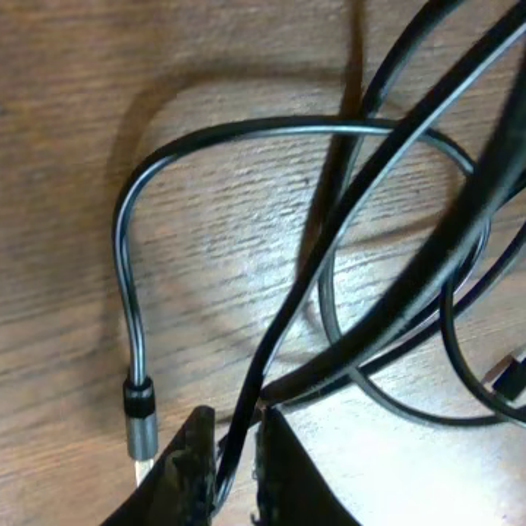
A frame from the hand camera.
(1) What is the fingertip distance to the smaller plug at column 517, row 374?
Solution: 15.8 cm
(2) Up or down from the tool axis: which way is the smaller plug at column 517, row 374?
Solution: down
